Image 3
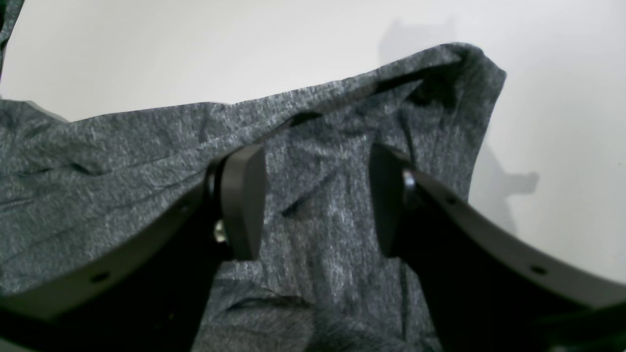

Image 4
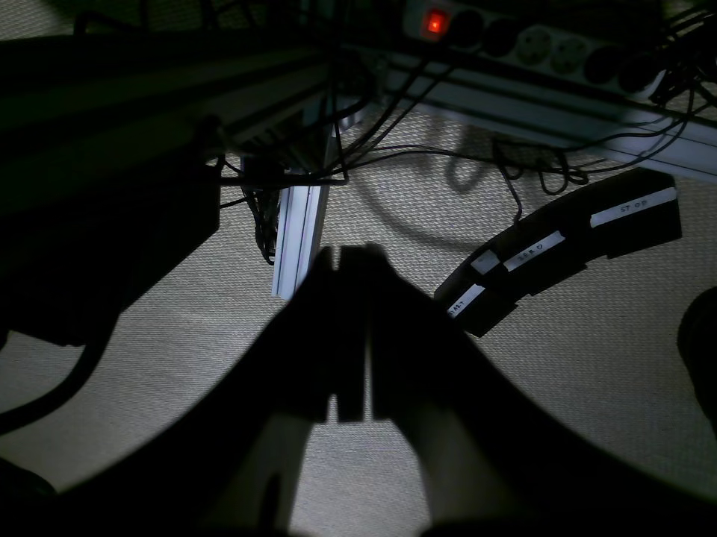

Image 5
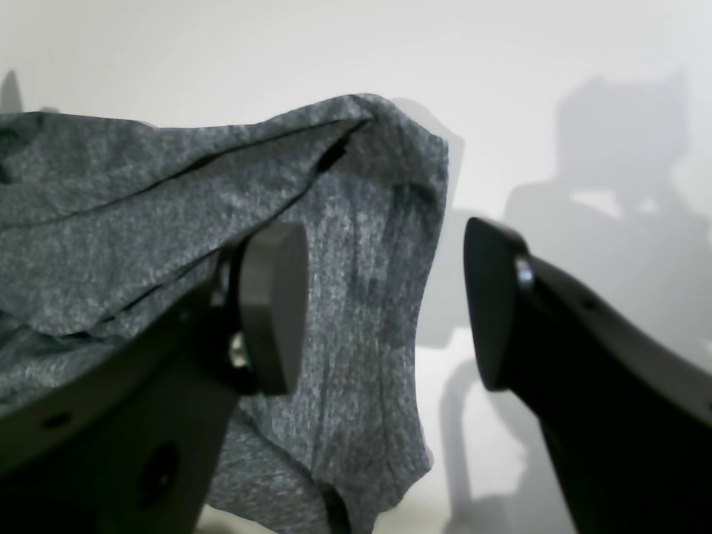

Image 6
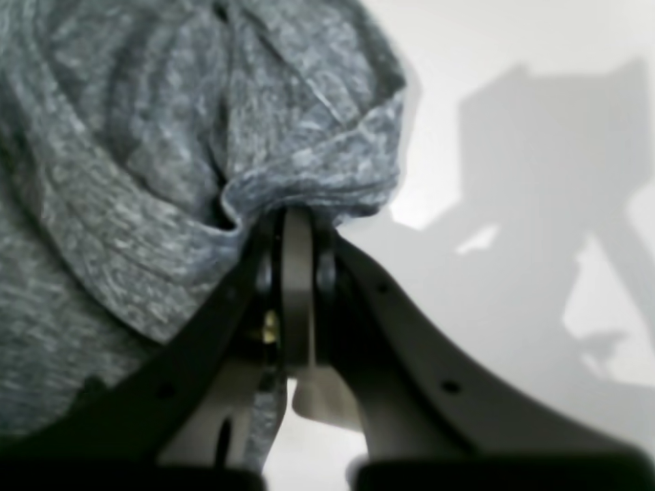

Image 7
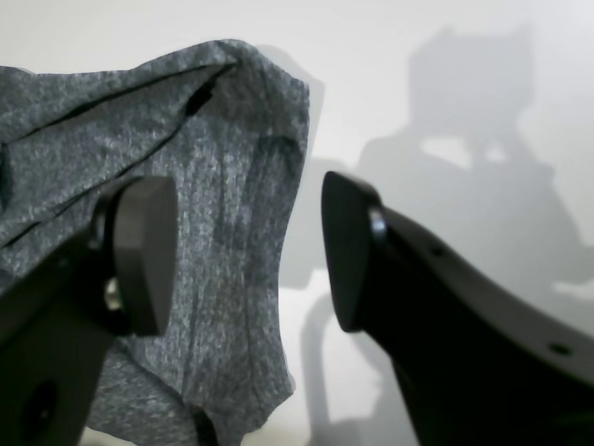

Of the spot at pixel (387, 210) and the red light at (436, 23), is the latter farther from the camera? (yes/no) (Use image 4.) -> no
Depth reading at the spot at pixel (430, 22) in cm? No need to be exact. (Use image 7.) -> 21 centimetres
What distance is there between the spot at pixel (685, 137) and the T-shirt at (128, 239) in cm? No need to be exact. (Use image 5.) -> 31 centimetres
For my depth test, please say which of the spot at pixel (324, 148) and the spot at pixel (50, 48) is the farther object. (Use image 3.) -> the spot at pixel (50, 48)
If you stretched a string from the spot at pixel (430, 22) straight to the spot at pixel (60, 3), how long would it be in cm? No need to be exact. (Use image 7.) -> 23 centimetres
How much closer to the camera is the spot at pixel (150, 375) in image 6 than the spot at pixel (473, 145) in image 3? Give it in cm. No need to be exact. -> 14 centimetres
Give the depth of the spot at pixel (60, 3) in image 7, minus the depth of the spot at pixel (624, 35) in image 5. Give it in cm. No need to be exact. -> 3 centimetres
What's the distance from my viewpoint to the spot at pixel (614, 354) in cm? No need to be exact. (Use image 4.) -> 77 centimetres
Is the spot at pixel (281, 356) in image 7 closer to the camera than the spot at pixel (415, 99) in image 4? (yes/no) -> yes
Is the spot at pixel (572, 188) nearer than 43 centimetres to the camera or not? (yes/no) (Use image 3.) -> yes
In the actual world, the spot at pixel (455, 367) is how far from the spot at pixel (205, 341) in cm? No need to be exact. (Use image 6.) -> 4 centimetres
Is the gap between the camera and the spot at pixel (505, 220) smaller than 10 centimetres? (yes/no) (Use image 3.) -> no
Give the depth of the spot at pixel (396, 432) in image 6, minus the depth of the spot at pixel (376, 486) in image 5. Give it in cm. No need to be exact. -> -15 centimetres
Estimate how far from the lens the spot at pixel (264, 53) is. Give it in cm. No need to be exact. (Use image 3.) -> 21 centimetres
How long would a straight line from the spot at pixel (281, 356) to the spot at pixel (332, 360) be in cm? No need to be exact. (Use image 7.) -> 3 centimetres
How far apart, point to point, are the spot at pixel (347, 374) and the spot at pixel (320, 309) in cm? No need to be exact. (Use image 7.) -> 4 centimetres
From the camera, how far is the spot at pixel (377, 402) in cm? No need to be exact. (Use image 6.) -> 7 centimetres
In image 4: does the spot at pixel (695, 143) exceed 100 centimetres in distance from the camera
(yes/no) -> no
